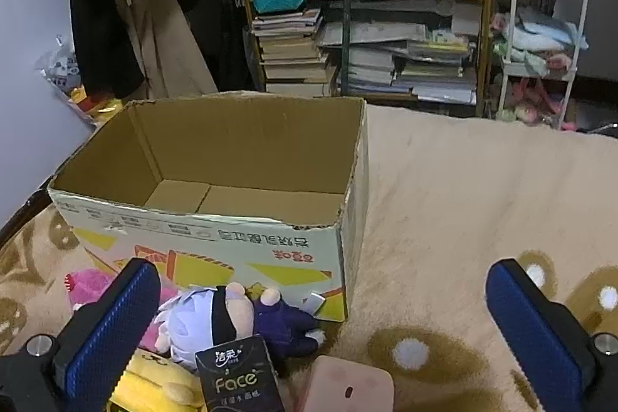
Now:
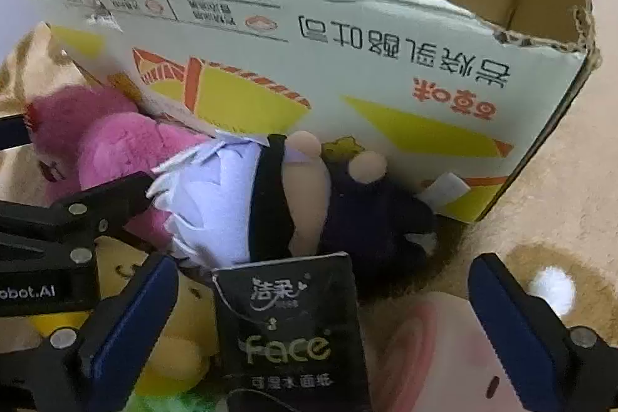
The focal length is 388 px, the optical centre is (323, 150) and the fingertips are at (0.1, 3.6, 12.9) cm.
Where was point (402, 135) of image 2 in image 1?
[280, 278]
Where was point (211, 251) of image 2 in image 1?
[193, 347]
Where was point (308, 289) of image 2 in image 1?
[242, 352]
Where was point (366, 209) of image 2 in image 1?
[272, 318]
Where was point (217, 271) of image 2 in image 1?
[197, 353]
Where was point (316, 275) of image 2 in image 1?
[245, 345]
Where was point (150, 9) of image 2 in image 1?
[148, 227]
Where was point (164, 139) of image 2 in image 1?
[161, 294]
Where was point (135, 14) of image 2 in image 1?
[138, 228]
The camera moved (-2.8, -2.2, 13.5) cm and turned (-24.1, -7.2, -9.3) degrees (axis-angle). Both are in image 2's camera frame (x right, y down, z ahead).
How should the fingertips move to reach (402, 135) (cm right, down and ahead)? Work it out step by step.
In image 1: (280, 278)
Lens distortion: too large to triangulate
Depth ≈ 13.0 cm
Right of the camera = (x - centre x) · depth / focal length = (402 - 323) · 13.0 / 388 = 2.6 cm
Down from the camera = (y - centre y) · depth / focal length = (135 - 150) · 13.0 / 388 = -0.5 cm
From the fingertips = (right, down, depth) - fingertips = (2.6, -0.5, 13.0) - (0.1, 3.6, 12.9) = (2.5, -4.1, 0.1) cm
Is that point where the fingertips would close? no
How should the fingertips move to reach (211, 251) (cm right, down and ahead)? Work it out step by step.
In image 1: (193, 347)
Lens distortion: too large to triangulate
Depth ≈ 14.0 cm
Right of the camera ≈ -4.3 cm
Down from the camera ≈ 3.8 cm
From the fingertips = (right, down, depth) - fingertips = (-4.3, 3.8, 14.0) - (0.1, 3.6, 12.9) = (-4.4, 0.2, 1.1) cm
Is that point where the fingertips would close? maybe
